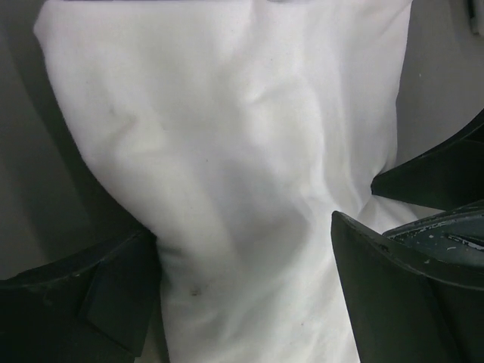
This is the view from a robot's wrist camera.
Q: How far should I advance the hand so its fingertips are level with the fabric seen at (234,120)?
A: about 2.9 centimeters
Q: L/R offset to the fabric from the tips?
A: left 0.6 centimeters
